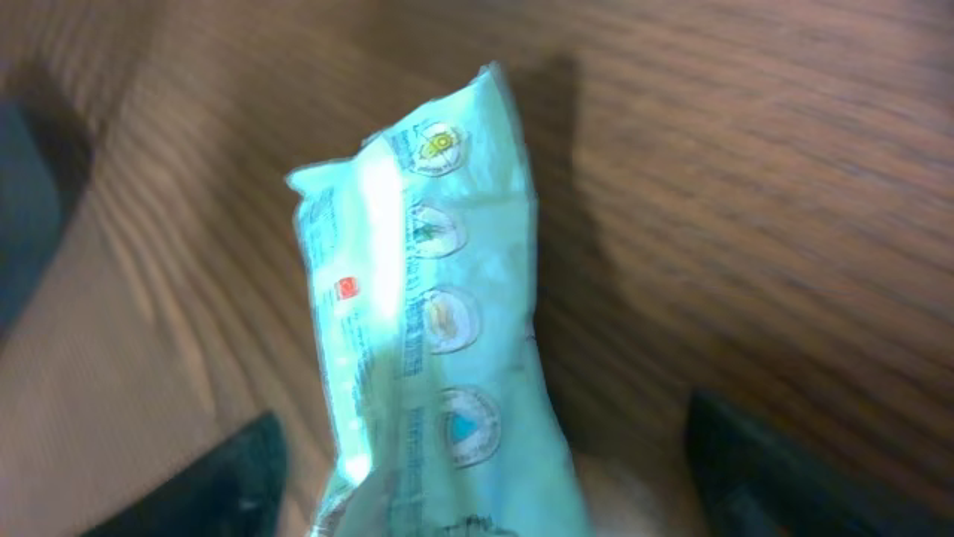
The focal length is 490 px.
Query: Report the distance the teal packet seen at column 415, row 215 lies ahead of the fingertips along the gripper's heading. [centimetres]
Result: 2.4
Query: Give the vertical distance between the gripper's pointing direction and the teal packet in the hand-mounted camera view. [centimetres] Count up as positive.
Result: 3.9
Query: Align with the teal packet: left or right?
Result: left
